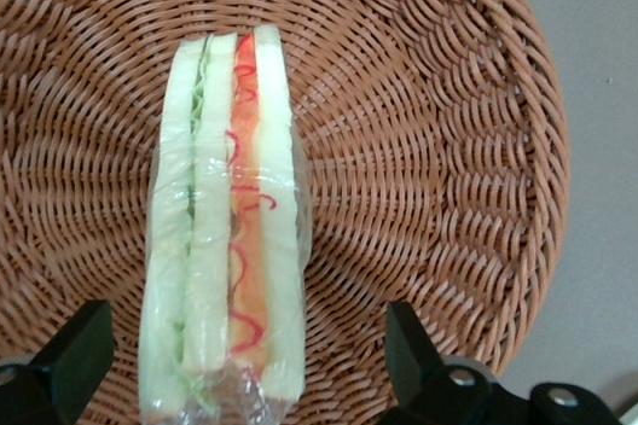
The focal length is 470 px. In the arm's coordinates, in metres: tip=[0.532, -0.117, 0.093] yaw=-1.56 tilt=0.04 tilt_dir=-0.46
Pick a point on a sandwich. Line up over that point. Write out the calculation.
Sandwich: at (225, 239)
Spot straight below the gripper: (252, 309)
Offset right in the picture: about -0.008 m
Offset up in the picture: about 0.030 m
Picture right, in the arm's axes = (cos(yaw), sin(yaw)) = (cos(-1.56), sin(-1.56)) = (0.011, -1.000)
Picture up, in the arm's axes = (-sin(yaw), cos(yaw)) = (1.000, 0.011)
Move = offset right * picture right + offset up * picture up = -0.008 * (0.011, -1.000) + 0.030 * (1.000, 0.011) = (0.030, 0.008) m
Goal = tip + move = (0.532, -0.117) + (0.030, 0.008) = (0.562, -0.109) m
Length of the move = sqrt(0.030^2 + 0.008^2) = 0.031 m
Already lined up (within 0.02 m)? 0.031 >= 0.02, so no
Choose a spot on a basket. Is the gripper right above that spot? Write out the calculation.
Basket: at (441, 105)
Spot straight below the gripper: (252, 309)
Offset right in the picture: about 0.091 m
Offset up in the picture: about 0.069 m
Picture right, in the arm's axes = (cos(yaw), sin(yaw)) = (cos(-1.56), sin(-1.56)) = (0.011, -1.000)
Picture up, in the arm's axes = (-sin(yaw), cos(yaw)) = (1.000, 0.011)
Move = offset right * picture right + offset up * picture up = 0.091 * (0.011, -1.000) + 0.069 * (1.000, 0.011) = (0.070, -0.090) m
Goal = tip + move = (0.532, -0.117) + (0.070, -0.090) = (0.602, -0.207) m
Length of the move = sqrt(0.070^2 + (-0.090)^2) = 0.114 m
Lined up (within 0.02 m)? 0.114 >= 0.02, so no
